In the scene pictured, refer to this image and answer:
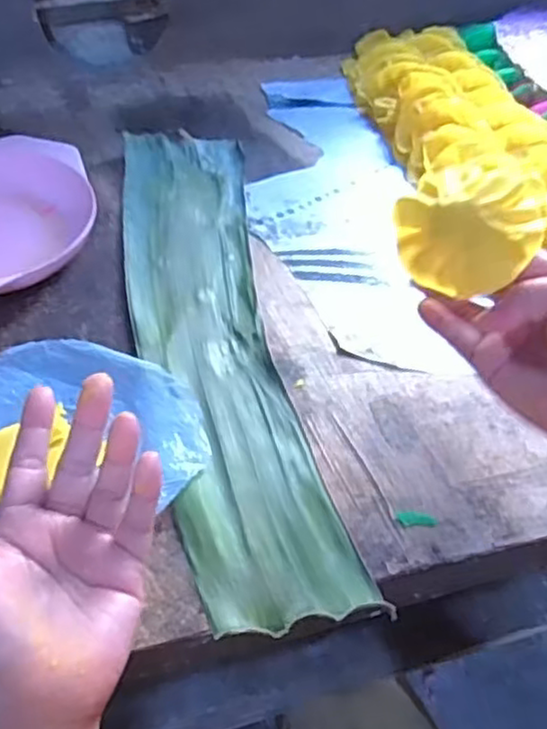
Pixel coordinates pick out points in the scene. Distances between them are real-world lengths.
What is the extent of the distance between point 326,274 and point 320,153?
0.154 metres

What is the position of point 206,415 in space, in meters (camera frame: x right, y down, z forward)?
(-0.040, 0.031, 0.397)

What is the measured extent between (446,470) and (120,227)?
290 mm

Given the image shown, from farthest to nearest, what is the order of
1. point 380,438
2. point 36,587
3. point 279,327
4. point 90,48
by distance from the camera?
point 90,48 > point 279,327 > point 380,438 > point 36,587

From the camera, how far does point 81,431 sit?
31.2 cm

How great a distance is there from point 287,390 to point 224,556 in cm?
11.7

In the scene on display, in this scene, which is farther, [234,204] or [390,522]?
[234,204]

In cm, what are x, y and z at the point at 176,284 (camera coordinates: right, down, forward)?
(-6.8, -5.3, 47.5)

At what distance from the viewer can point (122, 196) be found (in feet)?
1.763

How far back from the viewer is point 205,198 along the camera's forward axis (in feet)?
1.771

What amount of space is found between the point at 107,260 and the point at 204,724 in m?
0.375

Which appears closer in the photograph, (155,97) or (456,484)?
(456,484)

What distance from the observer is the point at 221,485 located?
36.5cm

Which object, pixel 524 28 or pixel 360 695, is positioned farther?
pixel 524 28

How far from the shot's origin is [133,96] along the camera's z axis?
637mm

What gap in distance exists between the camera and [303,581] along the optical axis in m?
0.332

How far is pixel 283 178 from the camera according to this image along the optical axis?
57.2 cm

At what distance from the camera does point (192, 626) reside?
315mm

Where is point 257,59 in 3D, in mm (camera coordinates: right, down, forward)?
(-18, -299, 705)

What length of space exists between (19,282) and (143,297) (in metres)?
0.080

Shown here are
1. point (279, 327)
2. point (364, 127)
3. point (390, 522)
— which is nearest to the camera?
point (390, 522)

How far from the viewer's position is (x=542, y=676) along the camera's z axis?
40.54 inches

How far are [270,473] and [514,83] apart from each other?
460 mm
